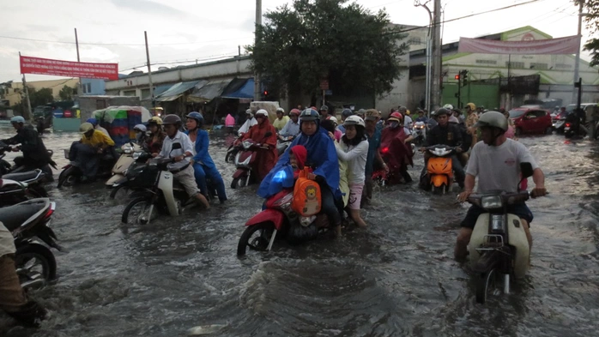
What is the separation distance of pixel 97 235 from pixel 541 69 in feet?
148

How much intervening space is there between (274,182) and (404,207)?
366cm

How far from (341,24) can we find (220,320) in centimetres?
2530

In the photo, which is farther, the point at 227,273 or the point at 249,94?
the point at 249,94

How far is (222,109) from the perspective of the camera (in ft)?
120

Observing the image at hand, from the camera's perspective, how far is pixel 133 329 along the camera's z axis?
3.76m

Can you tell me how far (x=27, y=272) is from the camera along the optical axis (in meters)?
4.11

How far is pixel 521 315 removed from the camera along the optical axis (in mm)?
3963

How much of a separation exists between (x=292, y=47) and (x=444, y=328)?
85.7ft

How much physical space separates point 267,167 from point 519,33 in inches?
1574

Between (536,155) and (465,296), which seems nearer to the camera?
(465,296)

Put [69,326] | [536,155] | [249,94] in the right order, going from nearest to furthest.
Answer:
[69,326]
[536,155]
[249,94]

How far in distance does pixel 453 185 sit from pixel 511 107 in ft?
94.7

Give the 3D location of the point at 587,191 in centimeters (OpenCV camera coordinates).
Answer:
(543, 44, 930)

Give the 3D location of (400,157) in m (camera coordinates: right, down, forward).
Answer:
(2.13, -0.24, 10.43)

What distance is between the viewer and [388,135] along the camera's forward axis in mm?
10500

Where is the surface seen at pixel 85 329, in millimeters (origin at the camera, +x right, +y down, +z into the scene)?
(-1630, 1228, 3754)

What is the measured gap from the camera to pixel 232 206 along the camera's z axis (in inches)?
333

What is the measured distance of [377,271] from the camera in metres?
5.11

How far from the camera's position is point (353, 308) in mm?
4156

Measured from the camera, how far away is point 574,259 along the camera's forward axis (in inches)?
214

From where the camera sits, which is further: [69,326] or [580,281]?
[580,281]

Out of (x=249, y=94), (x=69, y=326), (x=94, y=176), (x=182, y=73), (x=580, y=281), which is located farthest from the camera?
(x=182, y=73)
